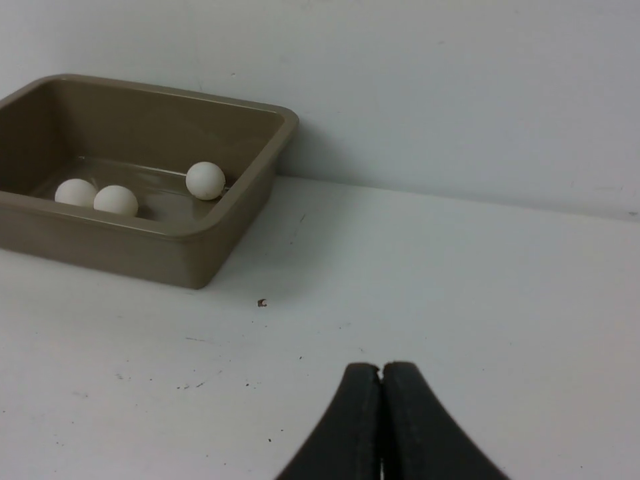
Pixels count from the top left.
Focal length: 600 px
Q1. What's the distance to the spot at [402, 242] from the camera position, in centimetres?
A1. The z-distance from the camera to the spot at [402, 242] is 60 centimetres.

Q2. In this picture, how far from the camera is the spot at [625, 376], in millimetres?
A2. From where the picture was taken, the spot at [625, 376] is about 458 millimetres away.

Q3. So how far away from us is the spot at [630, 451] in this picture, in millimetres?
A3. The camera sees the spot at [630, 451] at a depth of 407 millimetres.

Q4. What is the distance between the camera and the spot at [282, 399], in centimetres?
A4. In camera coordinates, the spot at [282, 399] has a depth of 45 centimetres.

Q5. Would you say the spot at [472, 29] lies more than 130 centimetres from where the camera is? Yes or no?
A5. No.

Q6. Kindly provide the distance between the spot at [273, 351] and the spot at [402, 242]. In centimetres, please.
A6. From the spot at [273, 351] to the spot at [402, 242] it is 18 centimetres.

